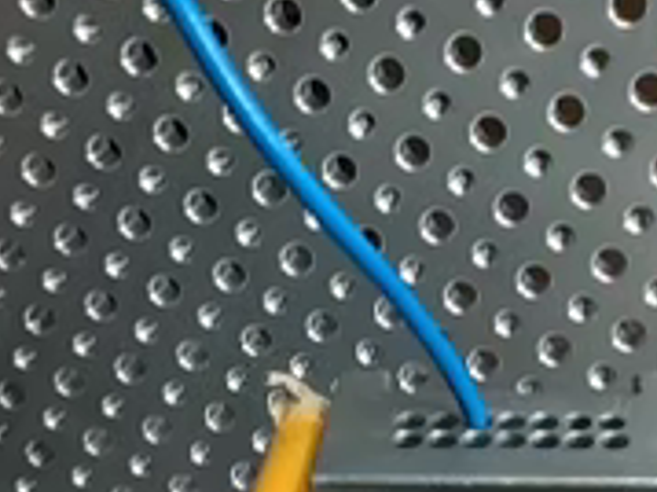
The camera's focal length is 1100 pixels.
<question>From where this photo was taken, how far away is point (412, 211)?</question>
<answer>0.280m</answer>
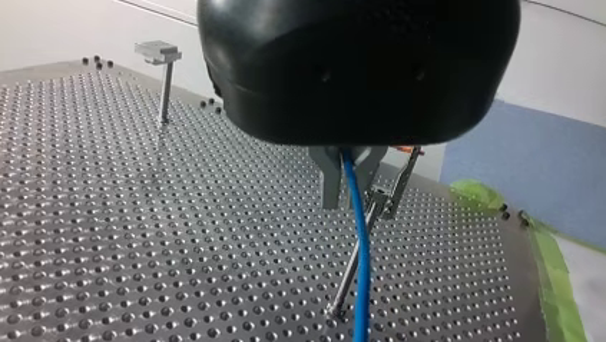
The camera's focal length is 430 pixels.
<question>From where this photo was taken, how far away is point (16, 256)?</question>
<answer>0.346m</answer>
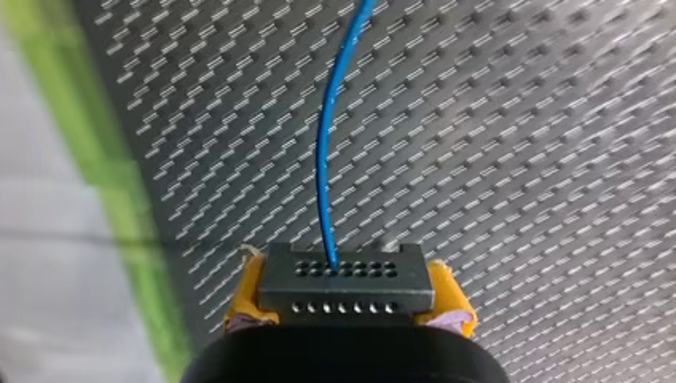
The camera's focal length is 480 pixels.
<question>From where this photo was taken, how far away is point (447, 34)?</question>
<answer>0.287m</answer>
